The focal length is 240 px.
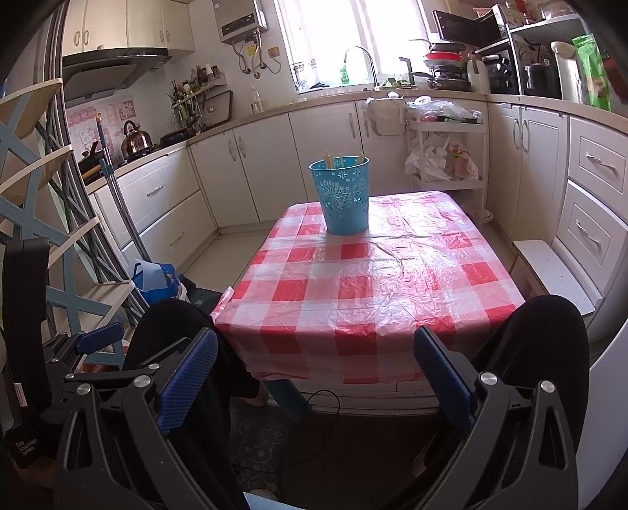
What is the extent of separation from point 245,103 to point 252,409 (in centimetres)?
201.1

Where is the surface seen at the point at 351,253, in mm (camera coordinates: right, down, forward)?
(72, -20, 484)

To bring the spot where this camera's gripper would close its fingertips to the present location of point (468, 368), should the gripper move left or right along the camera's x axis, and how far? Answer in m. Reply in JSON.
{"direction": "right", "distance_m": 0.058}

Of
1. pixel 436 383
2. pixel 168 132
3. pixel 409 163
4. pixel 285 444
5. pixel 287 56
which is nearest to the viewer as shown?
pixel 436 383

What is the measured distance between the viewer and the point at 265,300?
15.80 inches

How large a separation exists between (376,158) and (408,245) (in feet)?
3.04

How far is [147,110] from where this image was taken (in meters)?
1.38

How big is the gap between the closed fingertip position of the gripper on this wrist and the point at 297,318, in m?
0.23

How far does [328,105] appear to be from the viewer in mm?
1085

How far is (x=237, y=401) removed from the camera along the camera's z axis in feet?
2.16

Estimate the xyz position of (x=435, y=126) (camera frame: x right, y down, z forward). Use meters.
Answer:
(0.501, -0.573, 0.806)

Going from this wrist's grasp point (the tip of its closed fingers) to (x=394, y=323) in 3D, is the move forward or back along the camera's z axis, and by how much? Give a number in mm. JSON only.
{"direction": "forward", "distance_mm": 182}

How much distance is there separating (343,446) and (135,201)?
55.57 inches

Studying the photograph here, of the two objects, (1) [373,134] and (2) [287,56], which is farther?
(2) [287,56]

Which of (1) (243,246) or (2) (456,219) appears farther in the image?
(1) (243,246)

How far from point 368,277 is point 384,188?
1.05m

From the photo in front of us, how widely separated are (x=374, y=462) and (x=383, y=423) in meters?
0.12

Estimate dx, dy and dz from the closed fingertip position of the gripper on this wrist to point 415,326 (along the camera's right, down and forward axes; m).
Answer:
(0.132, 0.049, 0.168)

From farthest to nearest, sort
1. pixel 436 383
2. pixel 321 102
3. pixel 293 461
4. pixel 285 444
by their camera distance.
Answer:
1. pixel 321 102
2. pixel 285 444
3. pixel 293 461
4. pixel 436 383

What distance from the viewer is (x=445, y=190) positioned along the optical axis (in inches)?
42.39

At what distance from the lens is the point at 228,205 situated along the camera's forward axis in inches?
62.93

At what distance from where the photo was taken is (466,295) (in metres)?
0.32

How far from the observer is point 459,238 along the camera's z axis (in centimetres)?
44.6

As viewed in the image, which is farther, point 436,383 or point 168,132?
point 168,132

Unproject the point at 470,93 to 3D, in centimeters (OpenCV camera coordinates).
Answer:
(81.6, -89.5, 84.2)

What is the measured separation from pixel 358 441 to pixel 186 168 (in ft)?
5.65

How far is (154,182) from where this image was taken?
1.11m
